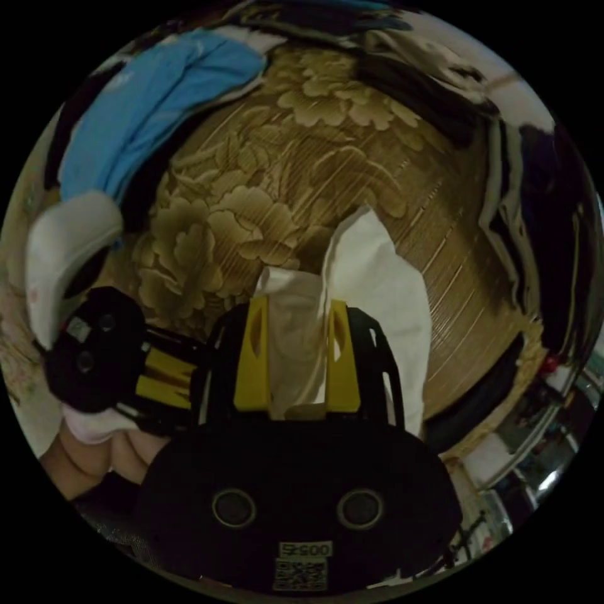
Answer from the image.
The depth of point (302, 221) is nineteen centimetres.
In this image, the depth of point (280, 211) is roughly nineteen centimetres.
The camera is separated from point (260, 156) by seventeen centimetres.
Looking through the camera, point (405, 189) is about eighteen centimetres away.
Depth comparison of point (267, 242) and point (436, 333): the farther is point (436, 333).
The depth of point (179, 214) is nineteen centimetres.
